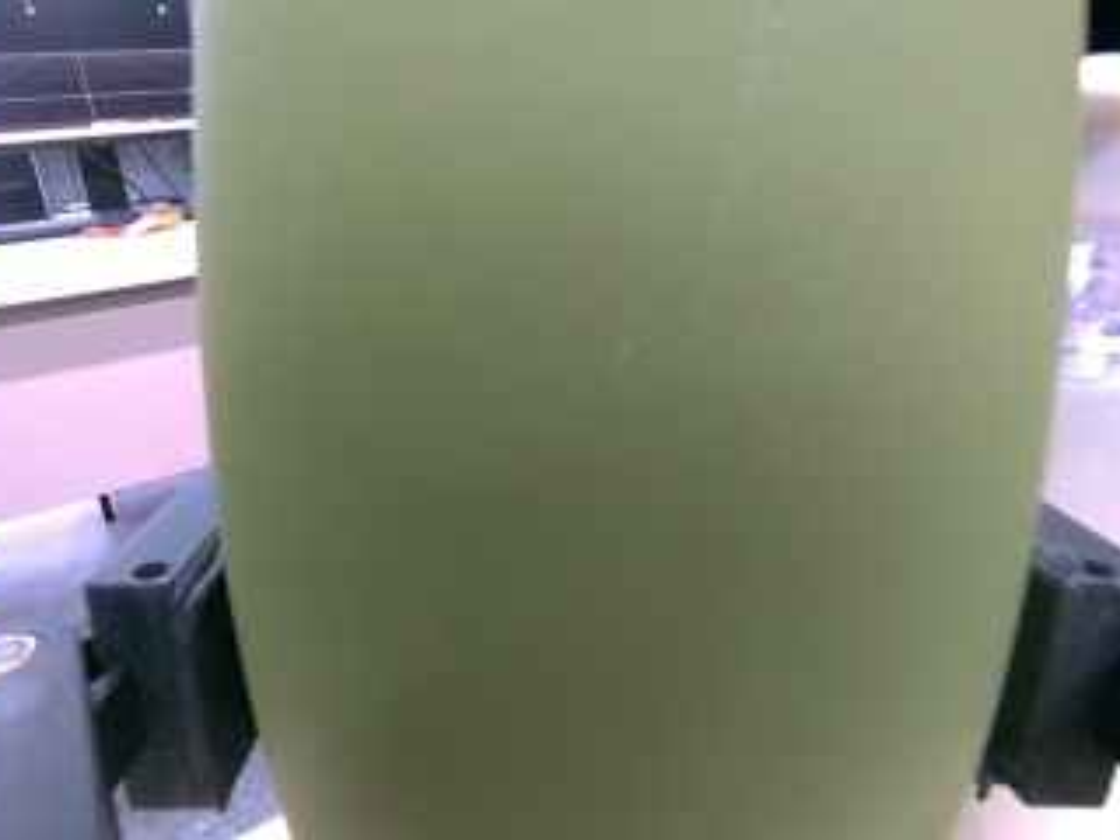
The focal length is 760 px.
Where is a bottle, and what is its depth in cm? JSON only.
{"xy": [635, 246], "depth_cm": 4.5}
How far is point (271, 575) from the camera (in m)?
0.060
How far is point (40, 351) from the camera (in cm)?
123.2
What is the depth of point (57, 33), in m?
1.434
